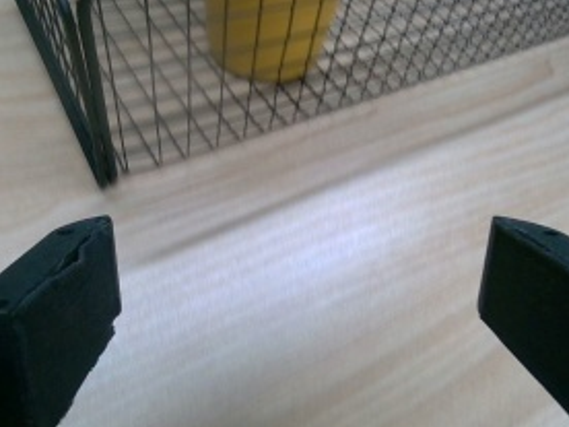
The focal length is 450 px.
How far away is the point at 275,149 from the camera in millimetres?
200

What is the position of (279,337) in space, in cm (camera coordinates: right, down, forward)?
(-0.2, 4.2, 15.2)

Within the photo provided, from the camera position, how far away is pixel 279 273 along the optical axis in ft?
0.543

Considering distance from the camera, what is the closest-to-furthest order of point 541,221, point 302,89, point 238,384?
point 238,384
point 541,221
point 302,89

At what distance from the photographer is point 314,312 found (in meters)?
0.160

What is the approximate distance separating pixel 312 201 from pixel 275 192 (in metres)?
0.016

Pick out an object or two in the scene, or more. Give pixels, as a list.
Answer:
- mesh (130,89)

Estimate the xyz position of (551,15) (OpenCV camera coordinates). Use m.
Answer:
(0.183, -0.136, 0.317)

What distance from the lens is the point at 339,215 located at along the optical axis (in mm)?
186

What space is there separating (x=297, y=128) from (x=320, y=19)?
0.050m

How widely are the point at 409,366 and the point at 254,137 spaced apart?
0.373ft

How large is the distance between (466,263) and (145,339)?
0.127m

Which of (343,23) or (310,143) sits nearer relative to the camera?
(310,143)

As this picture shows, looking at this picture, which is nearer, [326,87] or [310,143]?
[310,143]

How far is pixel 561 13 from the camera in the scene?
322 millimetres

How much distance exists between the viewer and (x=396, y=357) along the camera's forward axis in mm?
156

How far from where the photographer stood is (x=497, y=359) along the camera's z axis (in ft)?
0.534

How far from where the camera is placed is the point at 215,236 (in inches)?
6.68
